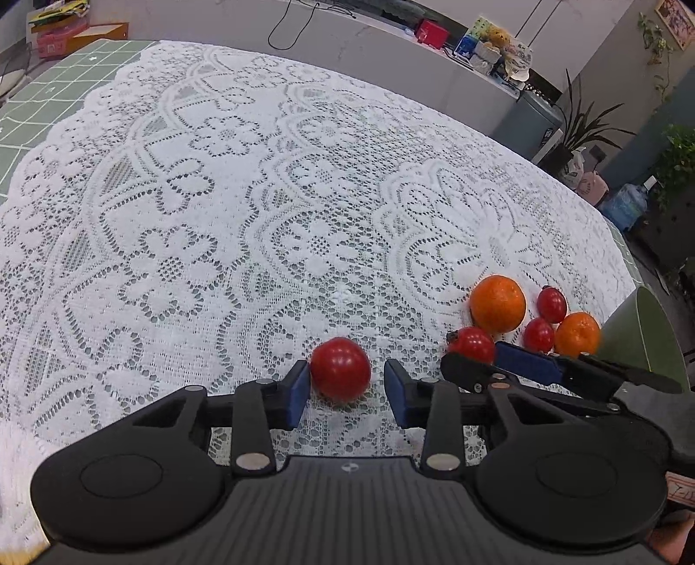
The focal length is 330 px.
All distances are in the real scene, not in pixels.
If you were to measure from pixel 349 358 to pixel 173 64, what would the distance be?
0.405 meters

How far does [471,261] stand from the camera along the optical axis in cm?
26.9

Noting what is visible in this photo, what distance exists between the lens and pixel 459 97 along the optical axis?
1405 mm

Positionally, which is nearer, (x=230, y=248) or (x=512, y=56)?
(x=230, y=248)

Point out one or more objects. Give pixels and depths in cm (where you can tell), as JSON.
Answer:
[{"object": "white lace tablecloth", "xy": [217, 217]}, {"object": "red tomato", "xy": [340, 368], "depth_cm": 14.6}]

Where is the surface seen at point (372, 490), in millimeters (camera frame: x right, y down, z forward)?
(4, 38, 52)

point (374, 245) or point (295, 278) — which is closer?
point (295, 278)

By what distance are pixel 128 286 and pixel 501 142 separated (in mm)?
1773

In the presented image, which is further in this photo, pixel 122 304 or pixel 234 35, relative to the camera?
pixel 234 35

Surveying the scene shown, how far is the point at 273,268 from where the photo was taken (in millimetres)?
197

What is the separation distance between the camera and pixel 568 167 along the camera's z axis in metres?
1.680

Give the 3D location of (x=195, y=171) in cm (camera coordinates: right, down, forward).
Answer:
(-11.5, -8.8, 21.1)

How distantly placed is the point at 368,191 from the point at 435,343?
0.452ft

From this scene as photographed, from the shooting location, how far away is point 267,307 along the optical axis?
0.182 meters

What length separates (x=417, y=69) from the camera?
1.306m

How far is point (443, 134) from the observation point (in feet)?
1.289

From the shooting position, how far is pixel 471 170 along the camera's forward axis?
1.192 ft

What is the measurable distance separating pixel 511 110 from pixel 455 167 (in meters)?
1.467
